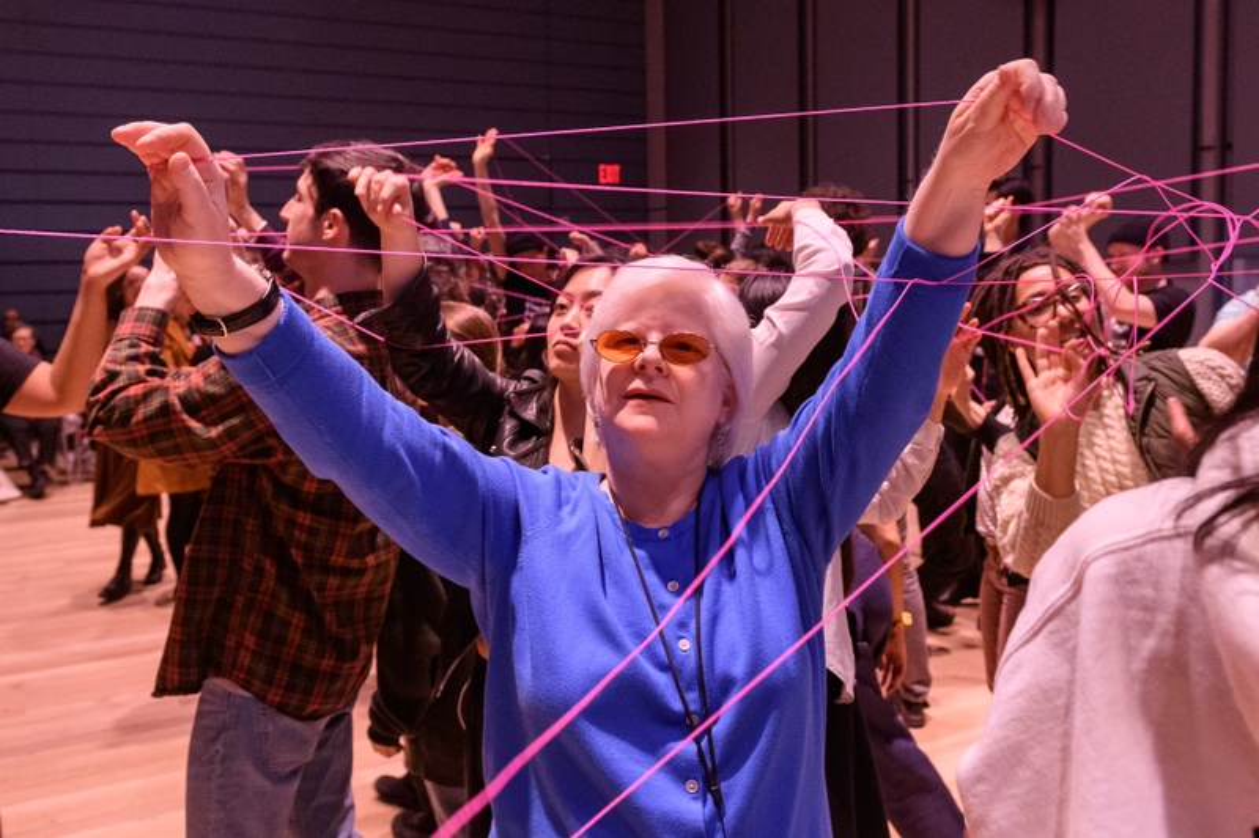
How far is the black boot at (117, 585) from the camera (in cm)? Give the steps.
Edge pixels: (130, 571), (104, 604)
True size: about 19.5 cm
Apparent size = sqrt((130 - 104)^2 + (604 - 571)^2) = 42 px
Focal length: about 1140 px
Distance from the camera = focal length * true size / apparent size = 1140 * 19.5 / 42 = 529.3 cm
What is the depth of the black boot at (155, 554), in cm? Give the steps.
Edge pixels: (154, 529), (154, 585)
True size: about 26.6 cm
Apparent size = 585 - 529 = 56 px
Distance from the camera = focal length * true size / apparent size = 1140 * 26.6 / 56 = 541.5 cm
